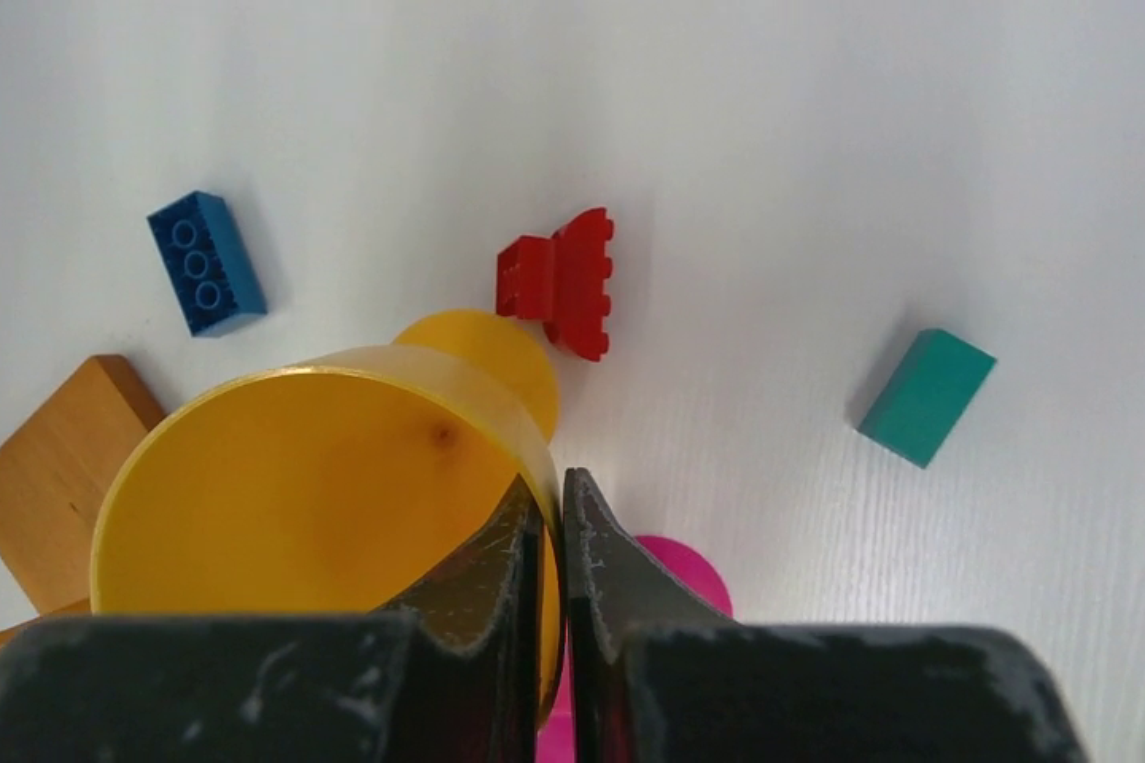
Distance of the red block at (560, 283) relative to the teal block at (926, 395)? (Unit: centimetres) Going straight from the teal block at (926, 395) to the red block at (560, 283) covers 15.0 centimetres.
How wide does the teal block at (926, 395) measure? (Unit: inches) A gripper closing on the teal block at (926, 395) needs an opening of about 1.2 inches.
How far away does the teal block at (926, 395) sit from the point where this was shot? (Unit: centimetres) Measured from the camera, the teal block at (926, 395) is 26.5 centimetres away.
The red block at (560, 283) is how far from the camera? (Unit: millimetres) The z-distance from the camera to the red block at (560, 283) is 283 millimetres.
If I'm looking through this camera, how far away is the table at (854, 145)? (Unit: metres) Along the camera's viewing axis, the table at (854, 145) is 0.287 metres out.
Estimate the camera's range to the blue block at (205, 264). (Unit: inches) The blue block at (205, 264) appears at a camera distance of 12.9 inches.
